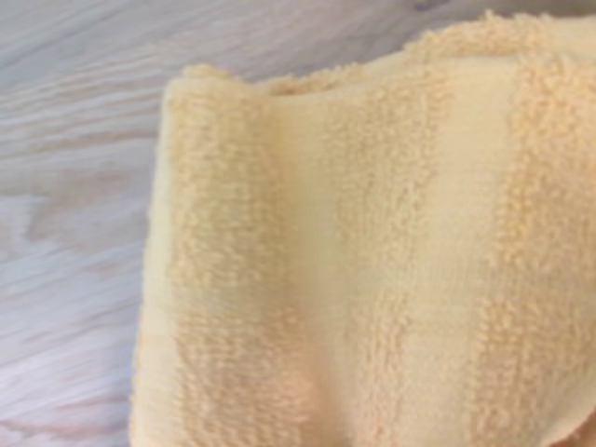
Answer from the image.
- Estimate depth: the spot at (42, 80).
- About 18.9 centimetres from the camera.
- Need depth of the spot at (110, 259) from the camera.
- Somewhere near 18.0 centimetres.
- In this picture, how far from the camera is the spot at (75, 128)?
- It's roughly 18.6 centimetres from the lens.
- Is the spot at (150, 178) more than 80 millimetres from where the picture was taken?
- Yes.
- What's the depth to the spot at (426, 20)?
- Maybe 17.2 centimetres.
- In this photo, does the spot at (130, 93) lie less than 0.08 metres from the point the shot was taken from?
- No.
